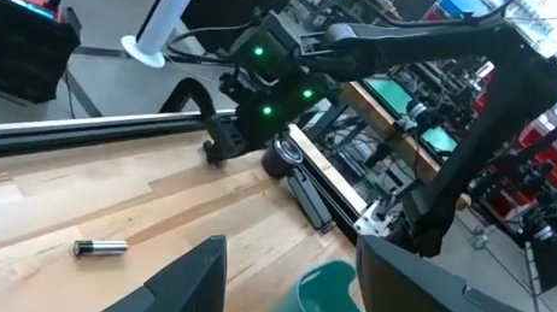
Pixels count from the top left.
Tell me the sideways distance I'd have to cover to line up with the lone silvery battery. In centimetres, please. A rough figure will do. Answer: left 17
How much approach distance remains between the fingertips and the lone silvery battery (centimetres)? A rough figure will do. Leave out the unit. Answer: 25
